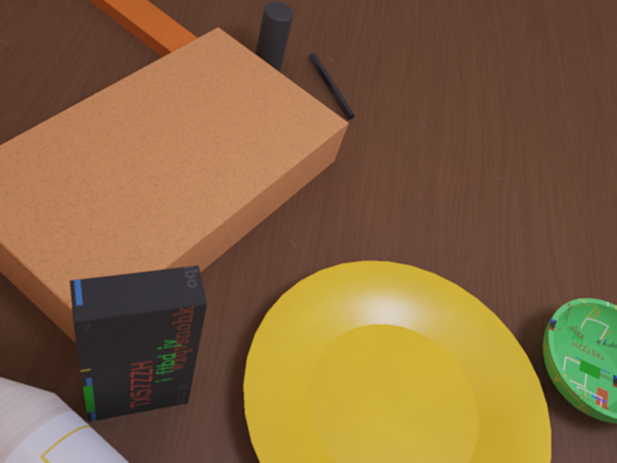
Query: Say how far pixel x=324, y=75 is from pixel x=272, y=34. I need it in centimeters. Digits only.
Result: 6.1
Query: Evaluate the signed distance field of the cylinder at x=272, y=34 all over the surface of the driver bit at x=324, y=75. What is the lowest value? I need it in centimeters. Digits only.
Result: 2.7
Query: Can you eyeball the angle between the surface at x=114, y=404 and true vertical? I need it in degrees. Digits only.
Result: 0
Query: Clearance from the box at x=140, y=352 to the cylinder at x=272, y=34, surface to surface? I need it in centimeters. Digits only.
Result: 27.1
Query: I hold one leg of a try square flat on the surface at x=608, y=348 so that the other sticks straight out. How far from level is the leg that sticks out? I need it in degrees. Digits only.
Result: 48
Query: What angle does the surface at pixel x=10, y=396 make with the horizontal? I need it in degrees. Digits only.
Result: 31
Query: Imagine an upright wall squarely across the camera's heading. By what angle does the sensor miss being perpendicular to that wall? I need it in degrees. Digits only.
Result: 38
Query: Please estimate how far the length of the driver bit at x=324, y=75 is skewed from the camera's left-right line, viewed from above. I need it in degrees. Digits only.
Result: 65
